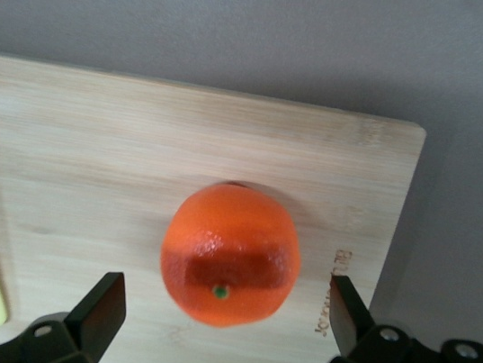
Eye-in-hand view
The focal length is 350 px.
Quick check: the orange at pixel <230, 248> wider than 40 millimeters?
yes
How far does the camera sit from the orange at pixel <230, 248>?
about 16.8 centimeters
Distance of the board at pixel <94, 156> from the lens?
about 21.0 centimeters
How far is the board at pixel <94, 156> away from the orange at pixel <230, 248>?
about 10.4 centimeters
